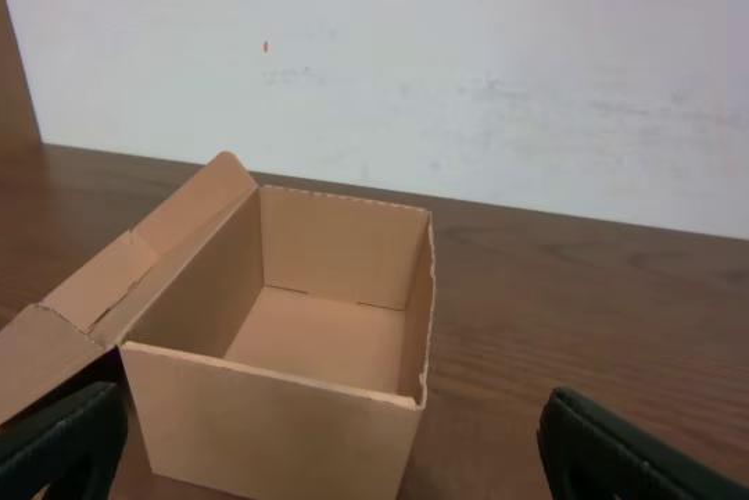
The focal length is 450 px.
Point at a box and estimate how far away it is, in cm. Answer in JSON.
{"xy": [254, 297], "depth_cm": 39.5}
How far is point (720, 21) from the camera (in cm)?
45.9
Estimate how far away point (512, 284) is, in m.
0.449
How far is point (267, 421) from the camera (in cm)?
21.0
